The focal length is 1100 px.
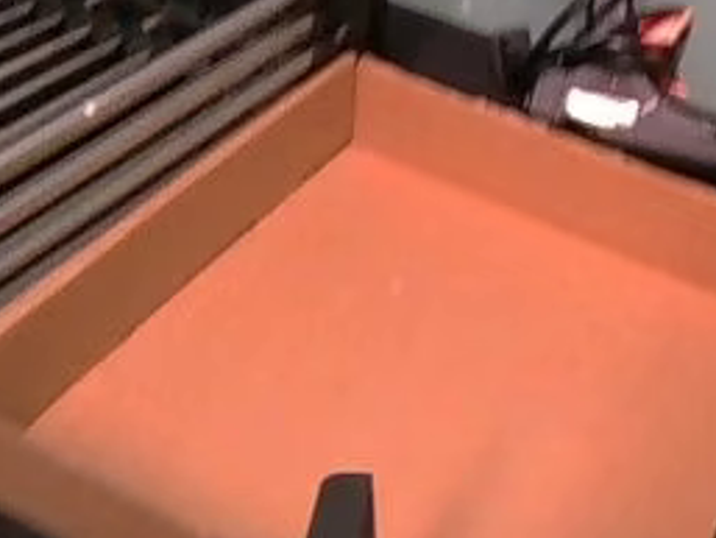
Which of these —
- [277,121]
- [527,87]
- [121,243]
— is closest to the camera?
[121,243]

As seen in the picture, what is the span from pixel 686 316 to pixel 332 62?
16.5 cm

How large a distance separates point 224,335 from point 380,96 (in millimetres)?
118

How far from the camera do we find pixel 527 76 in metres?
0.448

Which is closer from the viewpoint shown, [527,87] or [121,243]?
[121,243]

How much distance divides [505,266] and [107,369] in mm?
137

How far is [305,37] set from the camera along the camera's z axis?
0.406 meters

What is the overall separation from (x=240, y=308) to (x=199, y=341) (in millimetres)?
19

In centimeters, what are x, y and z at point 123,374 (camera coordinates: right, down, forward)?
(-6.8, 3.1, 35.2)

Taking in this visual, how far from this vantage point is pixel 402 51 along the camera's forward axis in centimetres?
51.1

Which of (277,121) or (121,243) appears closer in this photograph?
(121,243)

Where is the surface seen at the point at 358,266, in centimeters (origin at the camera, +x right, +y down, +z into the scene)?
(0.1, -0.2, 39.2)

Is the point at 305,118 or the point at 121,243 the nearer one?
the point at 121,243

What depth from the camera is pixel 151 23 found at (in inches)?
19.02

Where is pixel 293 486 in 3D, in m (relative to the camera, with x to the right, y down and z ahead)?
(-0.016, 0.060, 0.321)

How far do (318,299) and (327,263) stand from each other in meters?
0.018

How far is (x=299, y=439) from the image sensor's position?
334 mm

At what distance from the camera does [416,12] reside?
0.540 metres

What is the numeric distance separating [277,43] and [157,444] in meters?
0.145

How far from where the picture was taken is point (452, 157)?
16.66 inches

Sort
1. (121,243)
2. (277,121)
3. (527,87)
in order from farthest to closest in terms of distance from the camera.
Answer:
(527,87) > (277,121) > (121,243)

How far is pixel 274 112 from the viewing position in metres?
0.393

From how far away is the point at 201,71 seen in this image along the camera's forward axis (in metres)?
0.386
